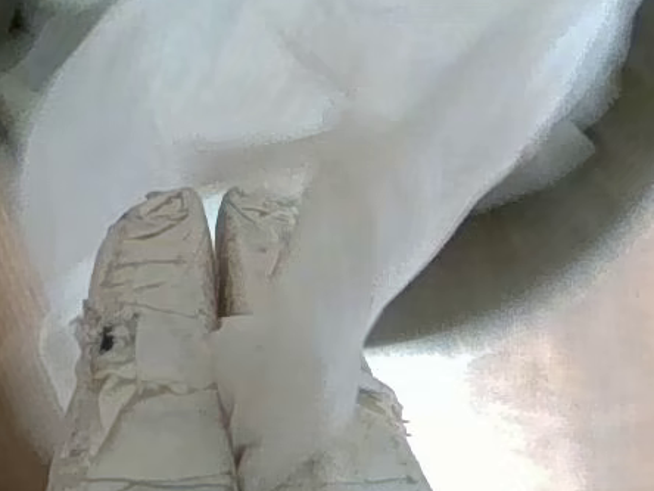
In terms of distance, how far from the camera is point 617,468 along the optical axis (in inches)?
26.90

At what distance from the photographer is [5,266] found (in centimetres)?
56.1

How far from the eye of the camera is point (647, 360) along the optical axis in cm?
65.8

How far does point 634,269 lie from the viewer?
0.631 m

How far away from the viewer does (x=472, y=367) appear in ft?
2.099

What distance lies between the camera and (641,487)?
691mm

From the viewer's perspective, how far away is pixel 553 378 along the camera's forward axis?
2.137 ft
